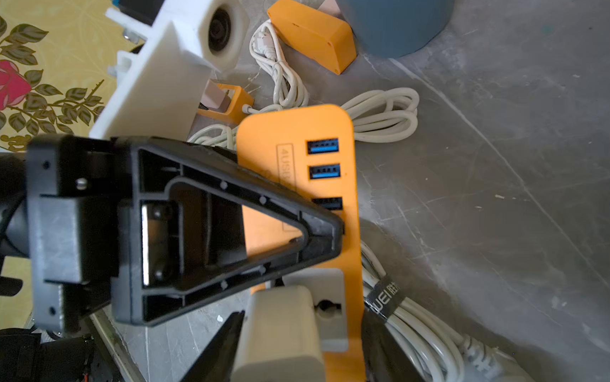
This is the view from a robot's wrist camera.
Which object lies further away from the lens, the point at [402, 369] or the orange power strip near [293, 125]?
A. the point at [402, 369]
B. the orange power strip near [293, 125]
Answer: B
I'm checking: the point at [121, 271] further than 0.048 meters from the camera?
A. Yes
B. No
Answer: A
